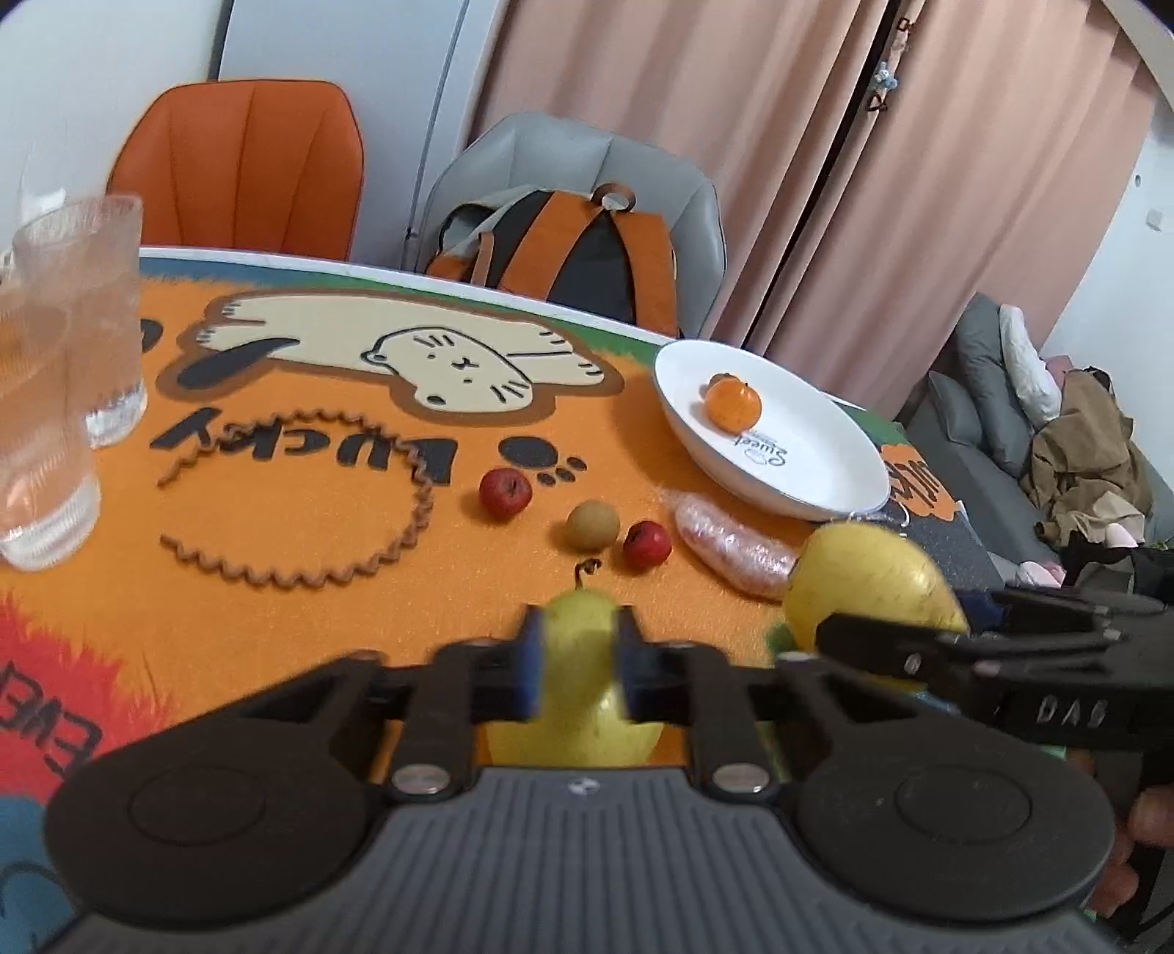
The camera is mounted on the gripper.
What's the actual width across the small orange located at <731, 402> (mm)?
45 millimetres
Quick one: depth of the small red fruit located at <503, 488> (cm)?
26.8 centimetres
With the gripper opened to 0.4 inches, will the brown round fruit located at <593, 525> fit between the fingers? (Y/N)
N
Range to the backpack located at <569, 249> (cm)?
70.5 centimetres
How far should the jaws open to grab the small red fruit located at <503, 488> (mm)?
26 millimetres
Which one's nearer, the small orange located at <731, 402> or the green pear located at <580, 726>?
the green pear
